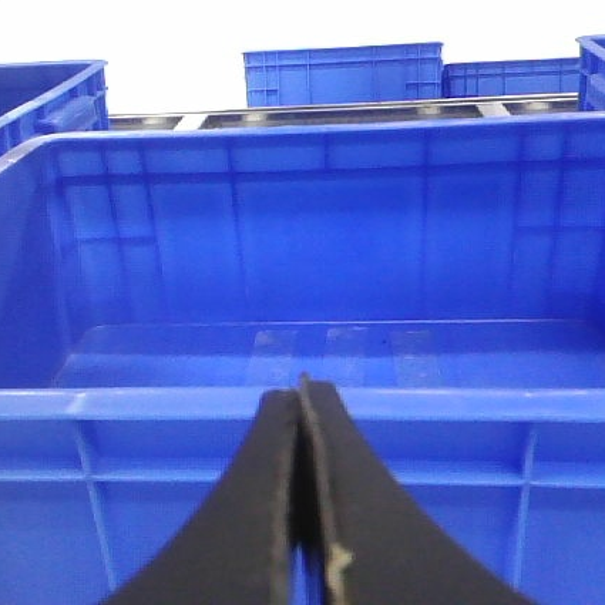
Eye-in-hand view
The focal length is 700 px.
Input: Where does the large deep blue plastic crate at <516, 292> sit laterally compared with the fingertips, in m?
Output: right by 0.168
Input: What forward advance puts the fingertips level with the large deep blue plastic crate at <516, 292>, in m? Digits only.
Output: 0.388
